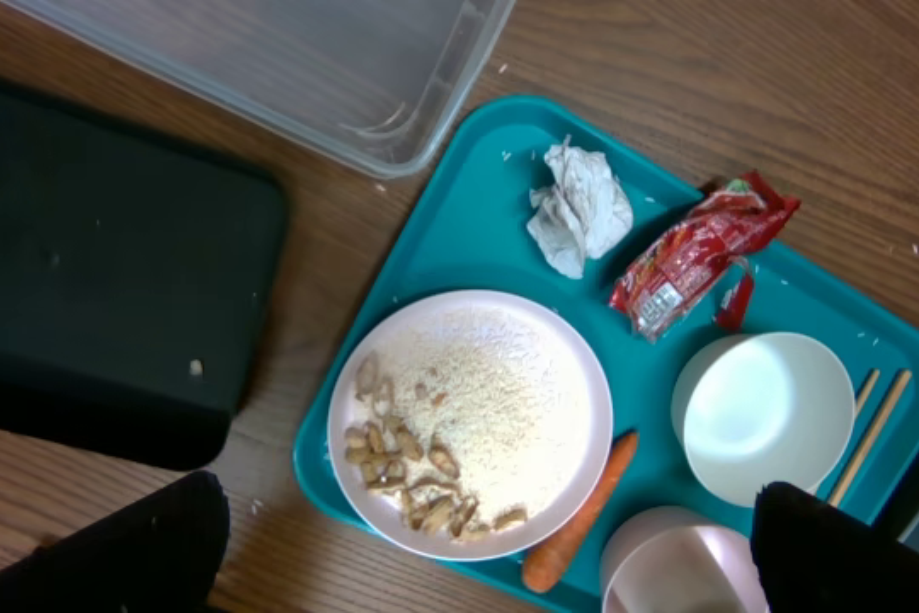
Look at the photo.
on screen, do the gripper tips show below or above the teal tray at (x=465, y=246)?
below
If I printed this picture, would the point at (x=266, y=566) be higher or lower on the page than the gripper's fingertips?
lower
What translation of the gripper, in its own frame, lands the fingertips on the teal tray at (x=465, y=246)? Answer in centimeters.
1.7 to the left, then 5.0 down, then 26.9 forward
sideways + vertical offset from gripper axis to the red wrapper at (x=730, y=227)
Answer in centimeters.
15.3 to the right, then 3.7 down
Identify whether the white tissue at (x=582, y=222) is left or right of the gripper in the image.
right
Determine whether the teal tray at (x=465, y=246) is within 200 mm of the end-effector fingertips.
no
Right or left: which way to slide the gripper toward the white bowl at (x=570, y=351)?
right
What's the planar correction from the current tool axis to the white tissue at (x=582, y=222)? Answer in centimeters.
5.4 to the right, then 2.7 down
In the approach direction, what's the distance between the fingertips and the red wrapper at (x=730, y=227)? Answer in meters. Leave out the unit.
0.269
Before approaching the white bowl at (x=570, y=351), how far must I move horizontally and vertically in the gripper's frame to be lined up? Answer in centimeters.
5.2 to the right, then 11.4 down
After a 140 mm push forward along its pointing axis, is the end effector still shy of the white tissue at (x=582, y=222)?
yes
